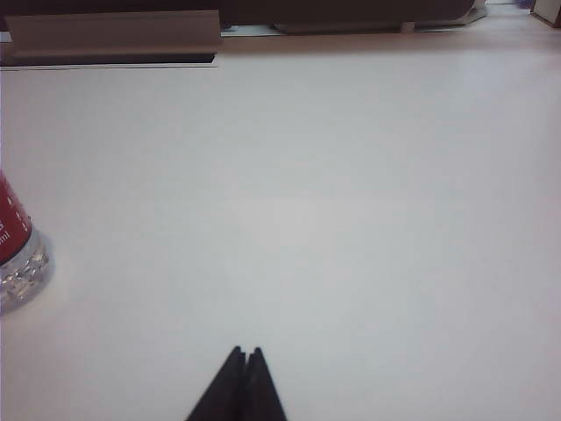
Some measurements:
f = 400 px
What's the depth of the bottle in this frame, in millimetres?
249 millimeters

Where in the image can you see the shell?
can't see any shell

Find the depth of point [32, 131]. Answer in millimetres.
457 millimeters

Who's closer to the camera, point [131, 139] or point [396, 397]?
point [396, 397]

